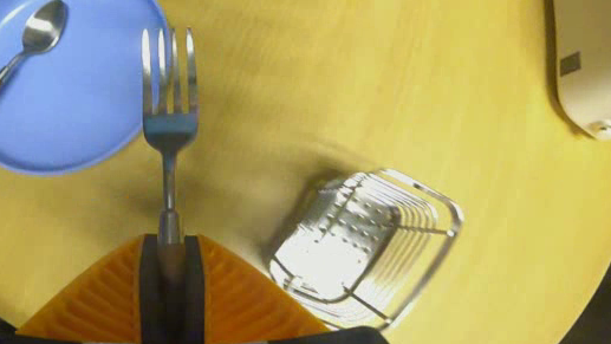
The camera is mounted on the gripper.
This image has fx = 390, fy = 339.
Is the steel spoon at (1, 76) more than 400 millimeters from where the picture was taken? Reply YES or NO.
NO

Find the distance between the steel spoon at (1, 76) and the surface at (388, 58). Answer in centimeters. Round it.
34

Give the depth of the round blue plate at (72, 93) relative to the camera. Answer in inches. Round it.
11

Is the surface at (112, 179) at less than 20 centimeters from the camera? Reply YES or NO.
NO

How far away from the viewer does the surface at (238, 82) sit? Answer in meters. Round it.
0.31

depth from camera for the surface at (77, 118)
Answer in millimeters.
272

